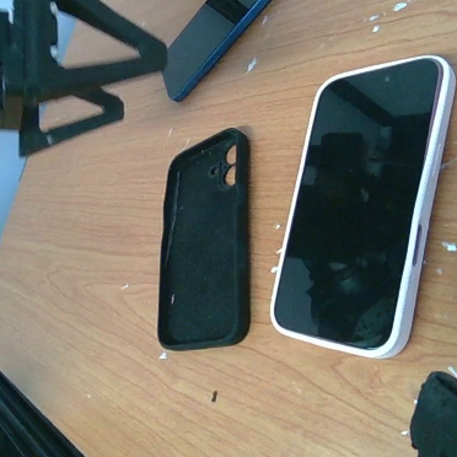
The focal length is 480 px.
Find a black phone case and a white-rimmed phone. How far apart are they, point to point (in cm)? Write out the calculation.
Black phone case: pixel (204, 272), depth ≈ 32.4 cm
White-rimmed phone: pixel (345, 285), depth ≈ 23.3 cm
Difference across the image ≈ 6.4 cm
Depth difference = 32.4 − 23.3 = 9.1 cm
Straight-line distance = √(difference across the image² + depth difference²) = √(6.4² + 9.1²) = 11.1 cm
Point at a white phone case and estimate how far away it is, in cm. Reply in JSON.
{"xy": [406, 302], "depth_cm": 20.9}
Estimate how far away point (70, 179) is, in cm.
55.3
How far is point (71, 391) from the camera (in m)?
0.411
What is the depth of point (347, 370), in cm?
23.2
